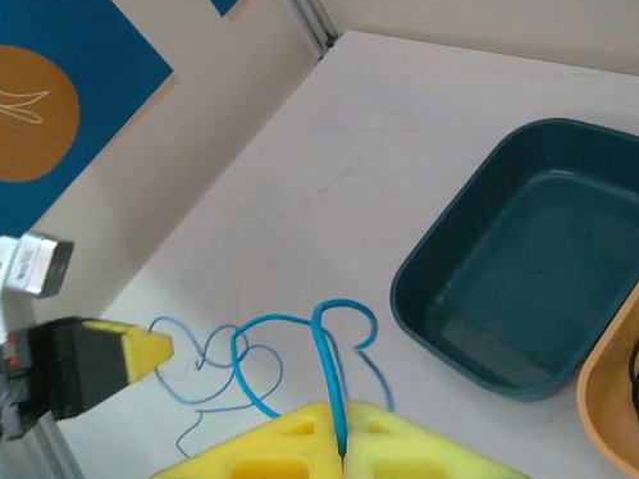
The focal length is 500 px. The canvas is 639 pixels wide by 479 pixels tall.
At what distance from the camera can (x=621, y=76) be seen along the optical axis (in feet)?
1.70

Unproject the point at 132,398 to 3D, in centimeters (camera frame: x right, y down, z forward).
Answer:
(-22.3, 19.1, 60.2)

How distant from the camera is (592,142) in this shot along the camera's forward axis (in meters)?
0.44

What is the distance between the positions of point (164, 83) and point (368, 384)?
20.02 inches

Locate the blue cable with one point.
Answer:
[328,378]

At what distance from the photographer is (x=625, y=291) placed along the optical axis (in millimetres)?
343

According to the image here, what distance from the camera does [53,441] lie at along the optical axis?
24.57 inches

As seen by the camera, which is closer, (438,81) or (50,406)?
(50,406)

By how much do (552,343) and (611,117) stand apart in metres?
0.25

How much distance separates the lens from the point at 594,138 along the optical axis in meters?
0.43

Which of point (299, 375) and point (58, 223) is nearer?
point (299, 375)

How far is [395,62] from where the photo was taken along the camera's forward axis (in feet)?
2.31

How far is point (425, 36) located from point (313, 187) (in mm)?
272

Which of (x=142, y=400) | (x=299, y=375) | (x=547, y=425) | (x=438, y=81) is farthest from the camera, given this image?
(x=438, y=81)

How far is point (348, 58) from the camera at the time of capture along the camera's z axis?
762mm

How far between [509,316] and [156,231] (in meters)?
0.56

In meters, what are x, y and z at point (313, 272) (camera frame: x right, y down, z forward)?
(-0.007, 0.037, 0.575)

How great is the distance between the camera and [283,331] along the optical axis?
0.55m
